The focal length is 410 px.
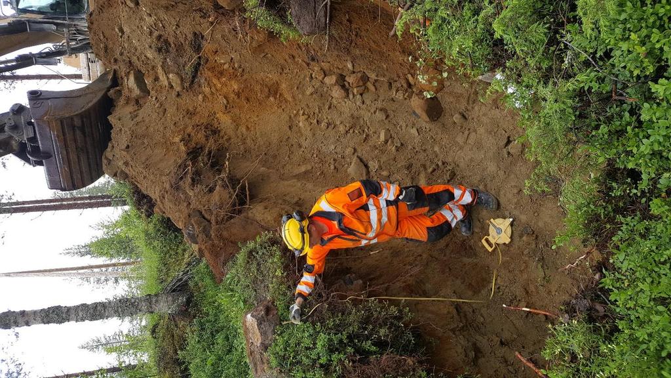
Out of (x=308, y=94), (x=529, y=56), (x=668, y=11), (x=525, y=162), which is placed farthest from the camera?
(x=308, y=94)

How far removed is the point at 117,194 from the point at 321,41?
674 centimetres

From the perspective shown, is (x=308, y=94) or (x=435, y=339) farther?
(x=308, y=94)

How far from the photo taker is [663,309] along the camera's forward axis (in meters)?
2.61

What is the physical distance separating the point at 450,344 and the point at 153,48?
6.10 m

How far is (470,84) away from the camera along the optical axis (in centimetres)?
494

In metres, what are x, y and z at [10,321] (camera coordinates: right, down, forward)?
(-5.42, 2.20, 6.84)

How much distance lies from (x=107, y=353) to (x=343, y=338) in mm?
7228

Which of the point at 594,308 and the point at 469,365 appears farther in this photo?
the point at 469,365

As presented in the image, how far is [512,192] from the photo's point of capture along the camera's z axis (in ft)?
15.8

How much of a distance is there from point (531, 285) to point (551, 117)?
7.77 ft

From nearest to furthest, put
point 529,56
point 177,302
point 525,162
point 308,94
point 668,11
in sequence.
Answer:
point 668,11 → point 529,56 → point 525,162 → point 308,94 → point 177,302

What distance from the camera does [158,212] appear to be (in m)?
7.55

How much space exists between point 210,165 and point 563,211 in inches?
192

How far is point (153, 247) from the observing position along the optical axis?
329 inches

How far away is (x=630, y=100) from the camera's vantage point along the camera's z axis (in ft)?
9.02

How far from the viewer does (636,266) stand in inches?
112

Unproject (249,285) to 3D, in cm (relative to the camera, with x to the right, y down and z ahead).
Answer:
(-116, 131, 554)

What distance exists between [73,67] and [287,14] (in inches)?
512

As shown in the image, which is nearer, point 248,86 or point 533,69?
point 533,69

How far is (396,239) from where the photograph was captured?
574 centimetres

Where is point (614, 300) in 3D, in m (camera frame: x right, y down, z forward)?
(2.20, 0.88, 3.24)

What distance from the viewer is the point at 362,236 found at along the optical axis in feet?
15.5
